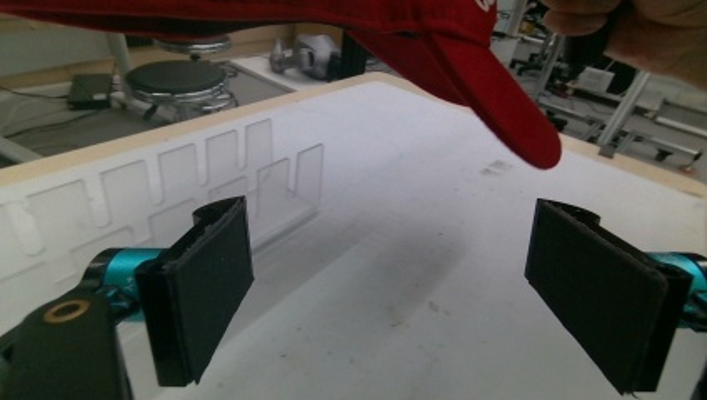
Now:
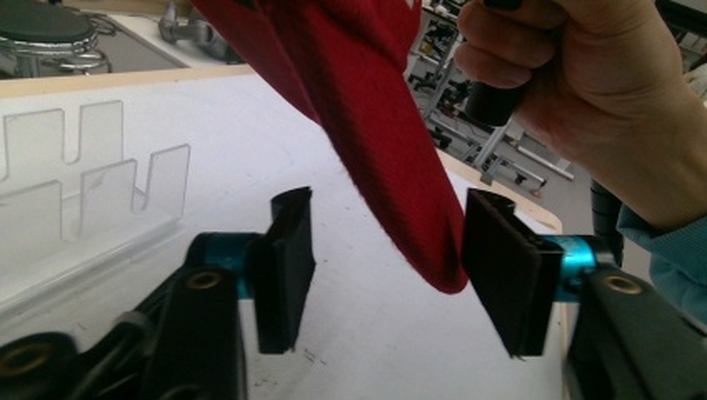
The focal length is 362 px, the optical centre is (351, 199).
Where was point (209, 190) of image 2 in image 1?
[335, 184]
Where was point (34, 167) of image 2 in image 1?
[222, 173]
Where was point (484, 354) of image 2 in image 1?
hidden
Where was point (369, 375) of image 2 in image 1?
[489, 324]
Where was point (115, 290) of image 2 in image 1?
[282, 257]
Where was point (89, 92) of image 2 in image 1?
[237, 120]
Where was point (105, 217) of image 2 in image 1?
[272, 202]
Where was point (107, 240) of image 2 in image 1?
[273, 221]
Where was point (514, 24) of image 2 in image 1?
out of view
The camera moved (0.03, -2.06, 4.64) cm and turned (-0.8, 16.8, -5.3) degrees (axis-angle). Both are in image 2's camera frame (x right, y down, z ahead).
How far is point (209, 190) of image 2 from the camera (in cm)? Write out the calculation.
Match in image 1: (335, 184)
Lens distortion: small
With the camera's turn undone = (335, 184) rotated by (0.8, -16.8, 5.3) degrees = (226, 171)
Parallax in y = 171 - 190 = -19 px
Pixels from centre = 171 - 199 = -28 px
Depth = (focal length * move down - pixels from centre * move ahead) / parallax = (362 * (-2.06) - (-28) * 4.64) / (-19) = (-745.72 - (-129.92)) / (-19) = -615.8 / (-19) = 32.4 cm
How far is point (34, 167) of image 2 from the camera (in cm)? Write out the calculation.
Match in image 1: (222, 173)
Lens distortion: small
With the camera's turn undone = (222, 173) rotated by (0.8, -16.8, 5.3) degrees = (88, 144)
Parallax in x = 88 - 34 = 54 px
Pixels from centre = 88 - 351 = -263 px
Depth = (focal length * move right - pixels from centre * move ahead) / parallax = (362 * 0.03 - (-263) * 4.64) / 54 = (10.86 - (-1220.32)) / 54 = 1231.18 / 54 = 22.8 cm
